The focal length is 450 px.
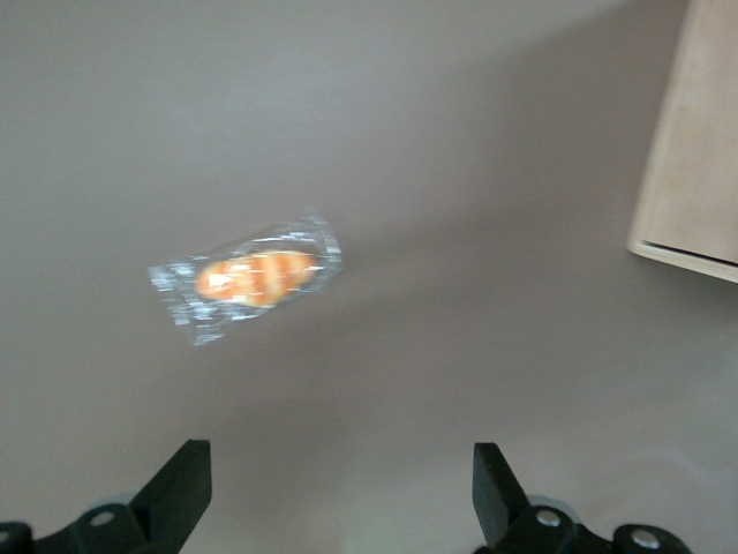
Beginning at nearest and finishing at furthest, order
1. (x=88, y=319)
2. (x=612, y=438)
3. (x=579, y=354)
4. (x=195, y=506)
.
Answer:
1. (x=195, y=506)
2. (x=88, y=319)
3. (x=579, y=354)
4. (x=612, y=438)

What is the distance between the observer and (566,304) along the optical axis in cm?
58.8

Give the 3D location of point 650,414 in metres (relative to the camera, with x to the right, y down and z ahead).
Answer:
(0.406, 0.192, 0.647)

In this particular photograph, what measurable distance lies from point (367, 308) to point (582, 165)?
12.55 inches

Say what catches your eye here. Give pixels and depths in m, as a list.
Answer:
- roll (253, 277): 0.497 m

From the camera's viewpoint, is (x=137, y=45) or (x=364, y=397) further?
(x=364, y=397)

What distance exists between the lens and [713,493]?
69.6cm

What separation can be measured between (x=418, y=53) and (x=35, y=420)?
613mm

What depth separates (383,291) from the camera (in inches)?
21.58

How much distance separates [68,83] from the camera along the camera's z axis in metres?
0.452

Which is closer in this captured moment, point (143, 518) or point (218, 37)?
point (143, 518)

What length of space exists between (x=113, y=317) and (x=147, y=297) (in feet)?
0.150

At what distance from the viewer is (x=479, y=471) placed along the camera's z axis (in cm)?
14.0

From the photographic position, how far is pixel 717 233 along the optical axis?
0.475 metres

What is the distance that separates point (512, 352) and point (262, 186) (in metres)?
0.380

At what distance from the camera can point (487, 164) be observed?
53.2 cm

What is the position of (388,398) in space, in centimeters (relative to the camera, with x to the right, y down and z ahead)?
(2.1, 15.0, 58.2)

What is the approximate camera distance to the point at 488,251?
55.6 centimetres
